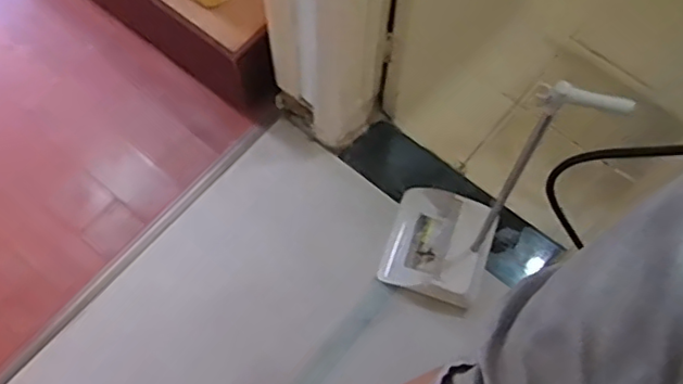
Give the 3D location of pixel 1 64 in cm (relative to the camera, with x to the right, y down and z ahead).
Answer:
(-99.8, -37.5, 193.8)

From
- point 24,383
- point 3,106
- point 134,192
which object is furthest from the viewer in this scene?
point 3,106

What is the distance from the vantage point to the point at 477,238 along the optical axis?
63.25 inches

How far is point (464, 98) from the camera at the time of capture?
1.856m

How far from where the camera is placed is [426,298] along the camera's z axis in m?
1.615

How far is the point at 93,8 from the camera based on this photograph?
6.655 feet

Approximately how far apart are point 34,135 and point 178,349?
74.0cm

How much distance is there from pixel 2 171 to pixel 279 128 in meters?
0.762

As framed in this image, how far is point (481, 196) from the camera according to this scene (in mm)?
1676

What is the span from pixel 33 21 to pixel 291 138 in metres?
0.933

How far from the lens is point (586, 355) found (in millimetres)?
238

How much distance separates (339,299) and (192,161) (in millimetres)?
530

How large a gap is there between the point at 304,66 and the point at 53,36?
94.6 centimetres

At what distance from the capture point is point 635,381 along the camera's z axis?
0.223 metres

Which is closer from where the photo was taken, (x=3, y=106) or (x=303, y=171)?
(x=303, y=171)

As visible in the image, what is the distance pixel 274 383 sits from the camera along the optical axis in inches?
66.23

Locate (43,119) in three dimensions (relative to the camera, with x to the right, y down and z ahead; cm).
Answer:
(-84.1, -20.4, 186.5)

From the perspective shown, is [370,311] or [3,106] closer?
[370,311]

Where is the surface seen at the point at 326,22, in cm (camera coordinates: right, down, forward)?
(-3.2, -35.7, 138.4)

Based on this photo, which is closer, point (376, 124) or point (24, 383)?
point (24, 383)

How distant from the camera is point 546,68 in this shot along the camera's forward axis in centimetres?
207.4

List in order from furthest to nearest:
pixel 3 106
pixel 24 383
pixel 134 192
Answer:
pixel 3 106 > pixel 134 192 > pixel 24 383

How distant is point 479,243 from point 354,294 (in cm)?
33.5
